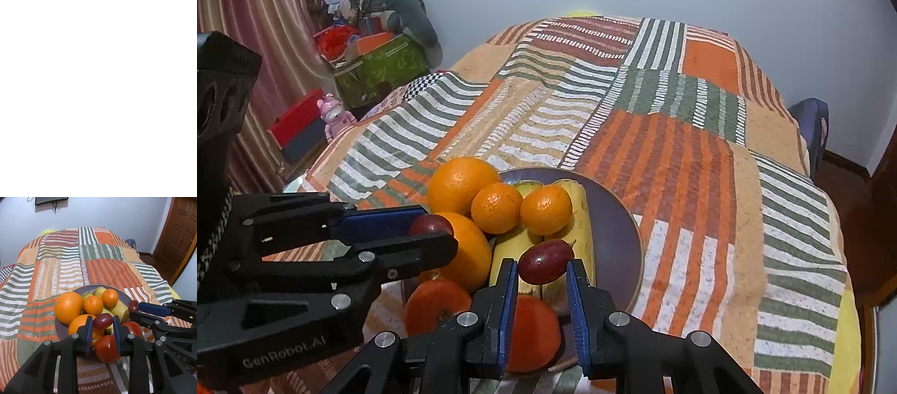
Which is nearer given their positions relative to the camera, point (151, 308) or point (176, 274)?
point (151, 308)

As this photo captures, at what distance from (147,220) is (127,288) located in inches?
70.75

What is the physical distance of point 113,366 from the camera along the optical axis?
5.47 inches

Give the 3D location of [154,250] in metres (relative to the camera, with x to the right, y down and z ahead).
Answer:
(1.300, -1.069, 1.724)

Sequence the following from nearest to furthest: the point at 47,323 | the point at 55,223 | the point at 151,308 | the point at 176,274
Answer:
the point at 151,308 → the point at 47,323 → the point at 55,223 → the point at 176,274

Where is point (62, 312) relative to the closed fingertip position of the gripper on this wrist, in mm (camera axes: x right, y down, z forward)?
(-71, -3, 24)

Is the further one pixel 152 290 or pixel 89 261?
pixel 89 261

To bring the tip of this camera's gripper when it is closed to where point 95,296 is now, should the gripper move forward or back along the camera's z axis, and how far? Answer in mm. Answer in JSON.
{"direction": "forward", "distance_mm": 41}

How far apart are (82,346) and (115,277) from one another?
258 millimetres

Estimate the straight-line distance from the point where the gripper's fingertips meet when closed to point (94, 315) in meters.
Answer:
0.03

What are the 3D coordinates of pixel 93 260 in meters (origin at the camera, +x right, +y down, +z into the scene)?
(-0.020, -0.142, 0.366)

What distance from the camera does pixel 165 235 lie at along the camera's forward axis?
50.03 inches

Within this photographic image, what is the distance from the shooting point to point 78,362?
14.1cm

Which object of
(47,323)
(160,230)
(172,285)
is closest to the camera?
(47,323)

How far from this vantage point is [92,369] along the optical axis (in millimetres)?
135

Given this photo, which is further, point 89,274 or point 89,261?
point 89,261

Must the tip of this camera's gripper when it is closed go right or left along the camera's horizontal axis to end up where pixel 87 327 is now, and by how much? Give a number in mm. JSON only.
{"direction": "left", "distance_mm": 19}

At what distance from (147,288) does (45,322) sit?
0.32 meters

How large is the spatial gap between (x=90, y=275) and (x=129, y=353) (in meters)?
0.27

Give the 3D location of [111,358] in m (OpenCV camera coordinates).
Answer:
(0.018, 0.094, 0.115)

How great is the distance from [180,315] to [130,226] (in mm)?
1672

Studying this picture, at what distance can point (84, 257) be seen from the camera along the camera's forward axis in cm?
37.3

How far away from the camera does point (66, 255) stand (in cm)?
36.0

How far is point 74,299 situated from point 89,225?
1289 millimetres

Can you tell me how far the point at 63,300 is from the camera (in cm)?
16.0

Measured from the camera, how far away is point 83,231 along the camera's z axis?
0.49 m

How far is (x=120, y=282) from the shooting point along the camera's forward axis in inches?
11.26
